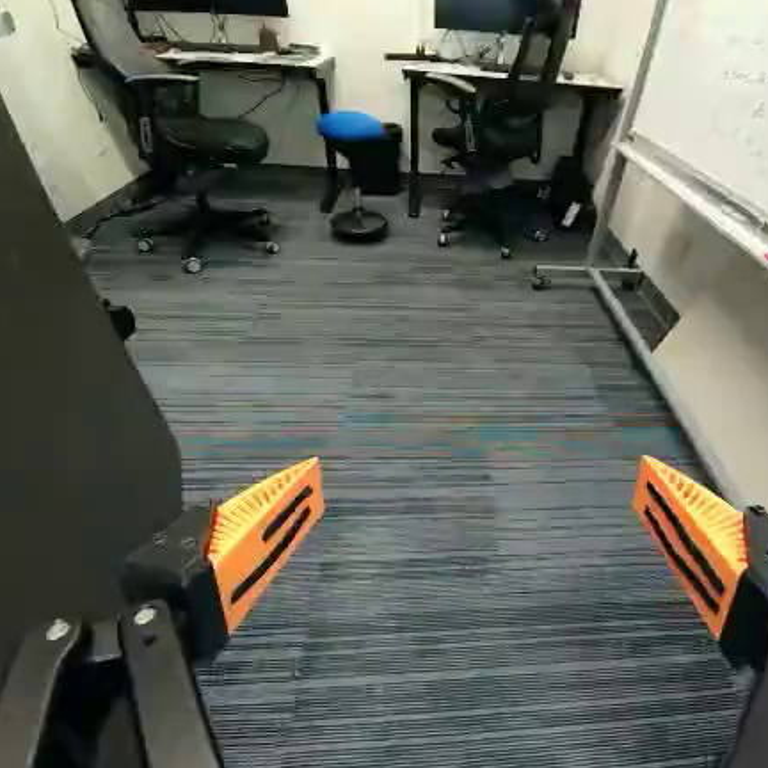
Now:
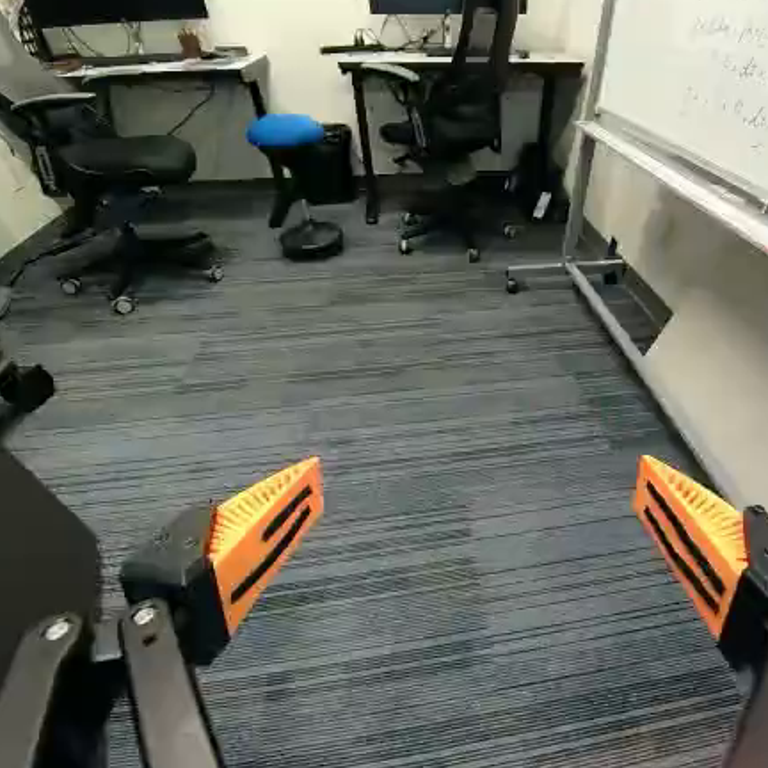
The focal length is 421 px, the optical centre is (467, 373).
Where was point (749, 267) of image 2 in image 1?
[748, 280]
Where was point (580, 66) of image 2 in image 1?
[618, 92]
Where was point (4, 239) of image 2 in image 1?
[86, 196]
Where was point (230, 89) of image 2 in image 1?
[298, 83]
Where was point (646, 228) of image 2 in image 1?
[664, 242]
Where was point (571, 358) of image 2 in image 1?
[587, 349]
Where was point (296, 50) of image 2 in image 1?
[360, 54]
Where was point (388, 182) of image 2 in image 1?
[431, 180]
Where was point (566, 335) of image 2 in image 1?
[584, 329]
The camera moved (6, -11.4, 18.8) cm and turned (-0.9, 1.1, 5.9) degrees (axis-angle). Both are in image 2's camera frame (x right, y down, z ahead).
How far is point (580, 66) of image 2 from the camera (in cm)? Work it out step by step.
Same point in image 1: (618, 92)
Lens distortion: small
Corrected for the turn = (618, 92) rotated by (0.9, -1.1, -5.9) degrees = (580, 70)
Disparity in y = 70 − 66 = 4 px, too small to triangulate
Depth by eye ≈ 213.9 cm
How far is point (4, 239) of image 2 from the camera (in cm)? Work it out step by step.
Same point in image 1: (86, 196)
Lens distortion: too large to triangulate
Depth by eye ≈ 192.2 cm
